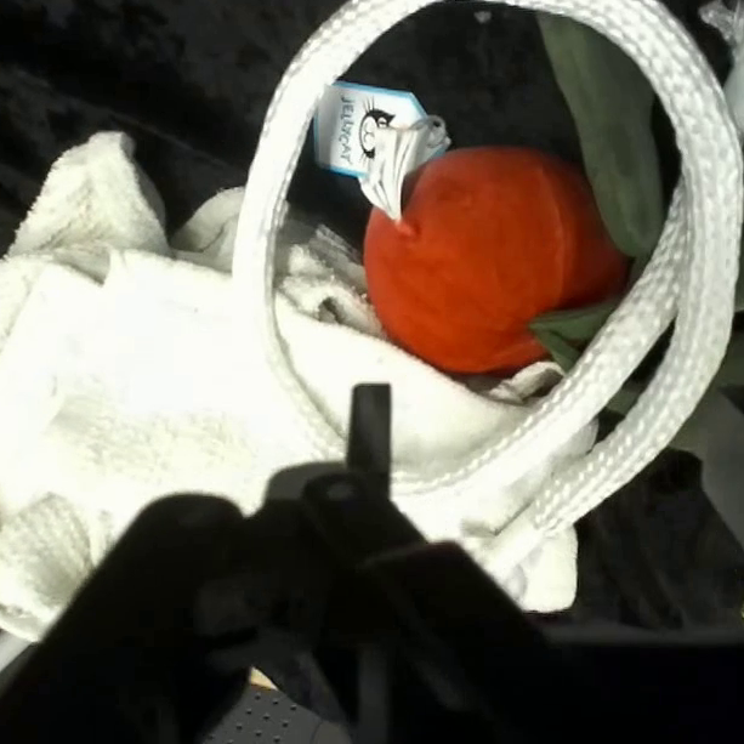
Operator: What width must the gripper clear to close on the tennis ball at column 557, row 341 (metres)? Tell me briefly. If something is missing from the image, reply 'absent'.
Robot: absent
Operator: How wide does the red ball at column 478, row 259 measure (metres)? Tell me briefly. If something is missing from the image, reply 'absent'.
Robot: Edge to edge, the red ball at column 478, row 259 spans 0.072 meters.
